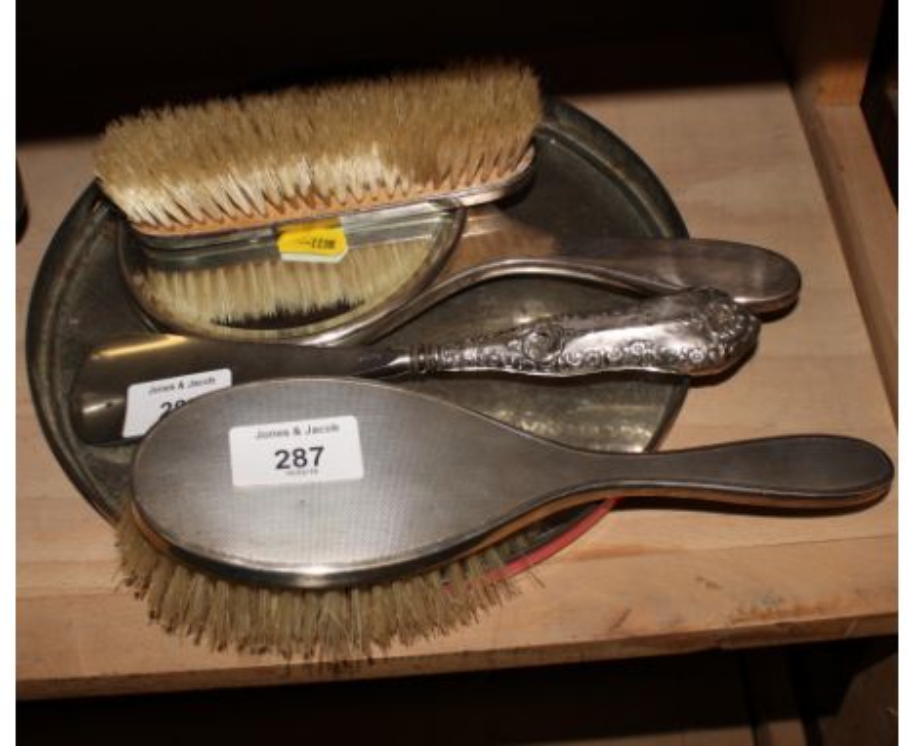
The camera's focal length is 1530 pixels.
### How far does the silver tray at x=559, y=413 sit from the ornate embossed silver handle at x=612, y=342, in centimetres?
3.2

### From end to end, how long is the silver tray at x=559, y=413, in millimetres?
244

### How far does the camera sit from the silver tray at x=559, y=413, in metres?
0.530

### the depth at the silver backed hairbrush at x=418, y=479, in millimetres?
483

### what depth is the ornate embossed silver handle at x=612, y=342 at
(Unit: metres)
0.517

